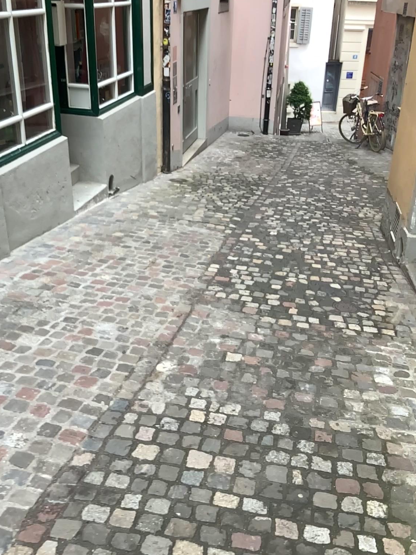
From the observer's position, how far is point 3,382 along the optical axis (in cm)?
283

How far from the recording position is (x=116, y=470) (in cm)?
234

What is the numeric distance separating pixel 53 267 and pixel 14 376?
1472mm

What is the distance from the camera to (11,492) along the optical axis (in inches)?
85.8

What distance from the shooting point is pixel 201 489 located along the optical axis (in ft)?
7.44

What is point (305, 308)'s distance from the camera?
3935 millimetres

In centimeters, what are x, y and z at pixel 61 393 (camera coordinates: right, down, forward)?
(-70, 55, 281)

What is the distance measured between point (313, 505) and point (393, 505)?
1.00 feet

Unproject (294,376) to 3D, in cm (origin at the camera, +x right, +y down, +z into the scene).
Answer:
(46, 53, 311)

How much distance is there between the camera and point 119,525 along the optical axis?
207cm

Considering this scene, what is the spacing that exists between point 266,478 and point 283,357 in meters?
1.04

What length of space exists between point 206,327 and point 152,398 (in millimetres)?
835

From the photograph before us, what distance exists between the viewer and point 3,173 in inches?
169

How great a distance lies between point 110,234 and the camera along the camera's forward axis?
4906mm

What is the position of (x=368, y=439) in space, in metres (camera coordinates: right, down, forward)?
(0.72, 0.73, 2.61)

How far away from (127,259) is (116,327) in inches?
43.0

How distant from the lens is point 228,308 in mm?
3854

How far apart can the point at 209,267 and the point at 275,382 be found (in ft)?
5.19
